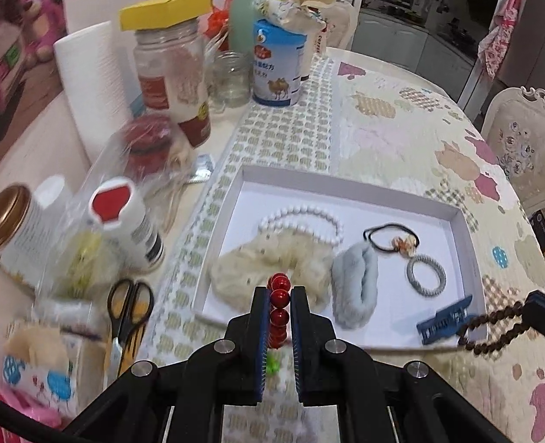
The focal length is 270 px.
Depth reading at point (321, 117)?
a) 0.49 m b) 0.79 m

a)

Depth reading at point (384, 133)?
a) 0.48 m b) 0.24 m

a)

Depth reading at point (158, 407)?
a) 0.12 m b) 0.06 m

b)

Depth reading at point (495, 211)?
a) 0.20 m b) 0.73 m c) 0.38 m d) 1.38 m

c)

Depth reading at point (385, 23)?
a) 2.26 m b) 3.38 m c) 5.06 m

a)

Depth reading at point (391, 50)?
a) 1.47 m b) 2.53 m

b)

